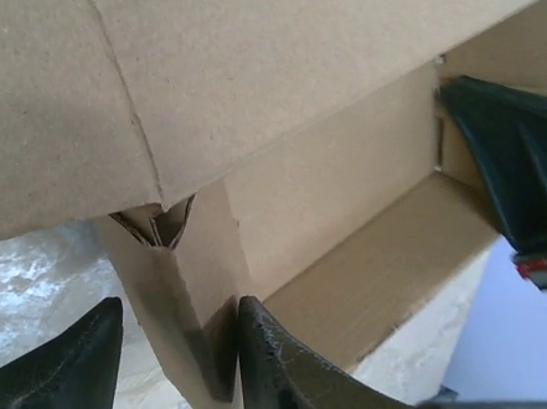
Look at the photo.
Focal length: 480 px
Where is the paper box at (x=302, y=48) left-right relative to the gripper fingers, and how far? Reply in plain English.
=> 0.030 metres right, roughly.
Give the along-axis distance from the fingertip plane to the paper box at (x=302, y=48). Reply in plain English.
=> Approximately 0.020 metres.
